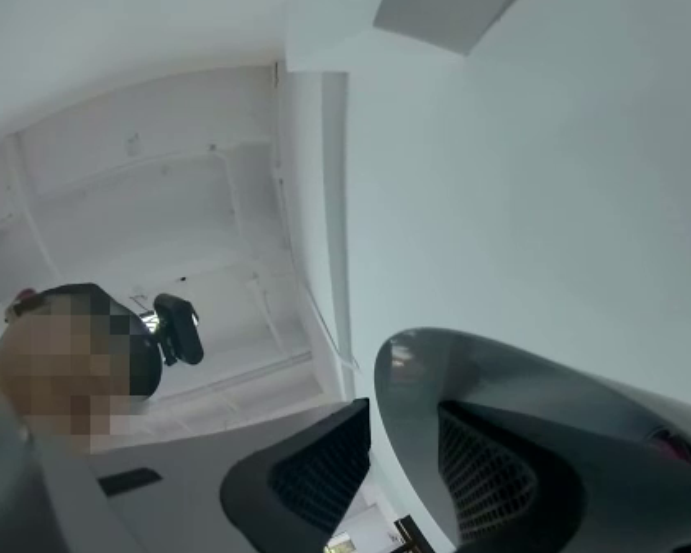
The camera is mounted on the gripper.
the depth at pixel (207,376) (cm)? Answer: 268.1 cm
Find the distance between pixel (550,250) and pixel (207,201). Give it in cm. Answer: 187.8 cm
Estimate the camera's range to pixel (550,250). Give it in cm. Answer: 20.4 cm
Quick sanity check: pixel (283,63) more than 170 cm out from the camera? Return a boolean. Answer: False
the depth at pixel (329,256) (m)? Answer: 0.915 m
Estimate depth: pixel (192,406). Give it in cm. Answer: 296.3 cm
